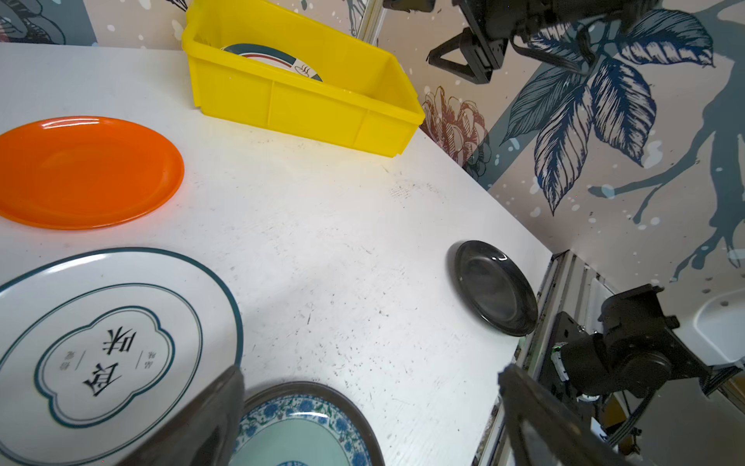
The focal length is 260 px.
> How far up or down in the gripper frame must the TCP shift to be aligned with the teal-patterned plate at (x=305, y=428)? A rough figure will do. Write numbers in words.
down by sixteen centimetres
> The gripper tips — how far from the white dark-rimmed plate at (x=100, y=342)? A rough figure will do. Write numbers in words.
twenty-four centimetres
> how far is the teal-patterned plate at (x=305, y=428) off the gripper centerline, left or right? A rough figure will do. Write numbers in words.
left by six centimetres
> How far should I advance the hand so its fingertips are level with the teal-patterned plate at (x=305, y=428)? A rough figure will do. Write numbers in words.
six centimetres
